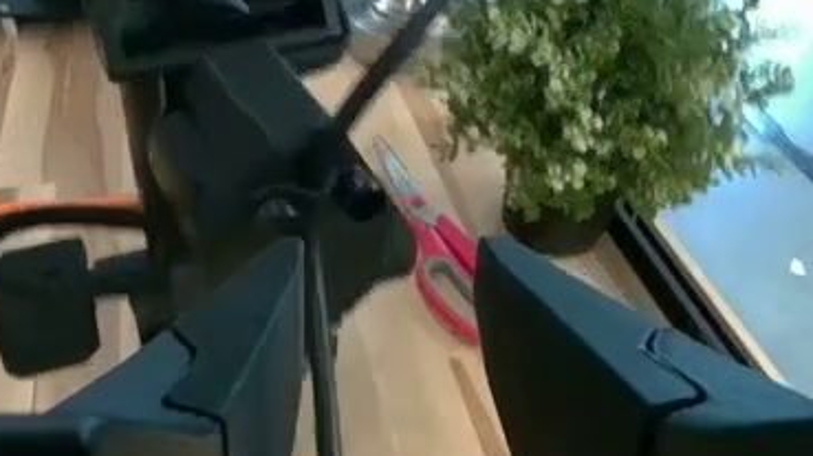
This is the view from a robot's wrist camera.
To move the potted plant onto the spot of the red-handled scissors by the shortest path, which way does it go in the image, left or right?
Left
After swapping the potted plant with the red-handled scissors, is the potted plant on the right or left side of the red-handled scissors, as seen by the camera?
Left
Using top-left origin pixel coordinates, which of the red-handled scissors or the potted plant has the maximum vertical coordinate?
The red-handled scissors
